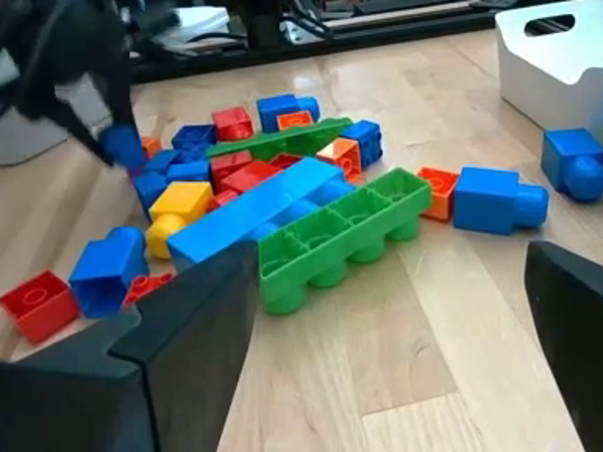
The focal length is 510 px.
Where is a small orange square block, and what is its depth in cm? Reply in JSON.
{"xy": [441, 211], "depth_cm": 35.2}
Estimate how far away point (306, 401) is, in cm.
24.4
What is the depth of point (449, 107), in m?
0.53
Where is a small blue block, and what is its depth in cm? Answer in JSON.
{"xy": [572, 160], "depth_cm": 35.5}
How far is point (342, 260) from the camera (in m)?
0.31
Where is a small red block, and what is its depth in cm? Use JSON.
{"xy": [38, 304], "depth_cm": 29.8}
